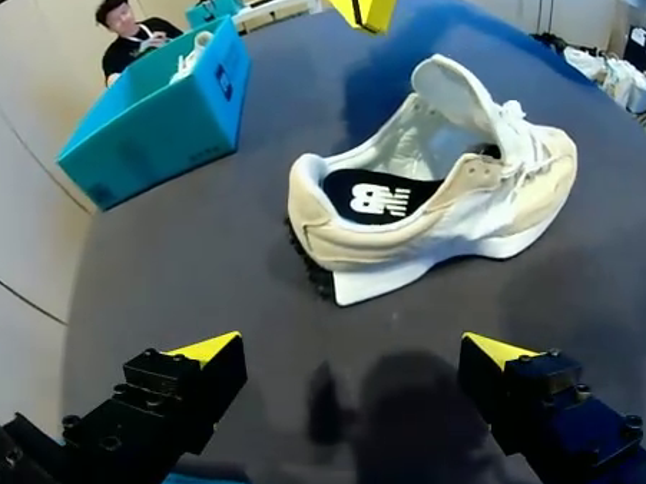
**Question:** Which sits closer to the camera, point x=414, y=204 or point x=189, y=275, in this frame?
**Answer:** Point x=414, y=204.

**Question:** What's the distance from my viewpoint to point x=431, y=478? A rough figure will do.
**Answer:** ~163 millimetres.

**Question:** Measure point x=431, y=478 to point x=189, y=275, straight line. A rough figure will do.
**Answer:** ~309 millimetres.

**Question:** If I'm looking through this camera, how far away is point x=98, y=238? A rough figure will do.
**Answer:** ~422 millimetres.

**Question:** I need to know which is nearer the camera, point x=514, y=30 or point x=161, y=52.
**Answer:** Point x=514, y=30.

